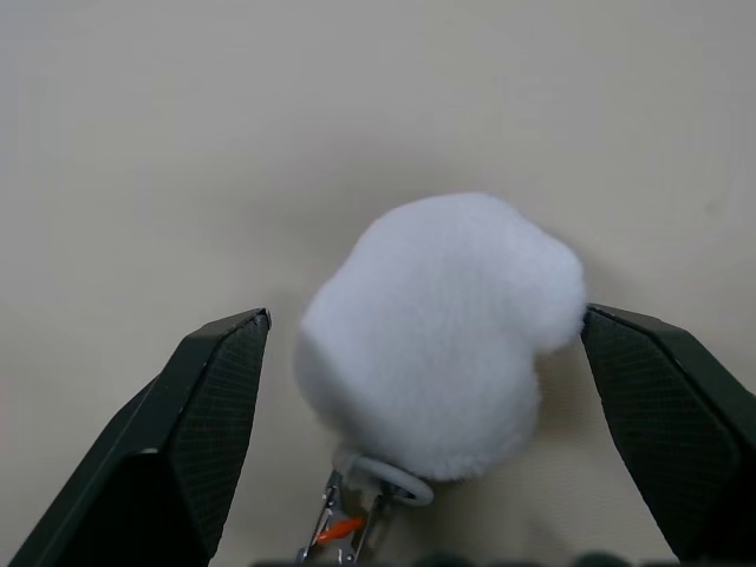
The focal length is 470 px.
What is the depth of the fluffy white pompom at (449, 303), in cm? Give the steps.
Real size ≈ 5.8 cm
Edge pixels: (378, 457), (499, 199)
Apparent size = √((499 - 378)² + (457 - 199)²) = 285 px
Depth = focal length × real size / apparent size = 470 × 5.8 / 285 = 9.6 cm
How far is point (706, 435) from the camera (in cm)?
6.3
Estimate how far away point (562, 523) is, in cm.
9.5
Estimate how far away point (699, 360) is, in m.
0.069
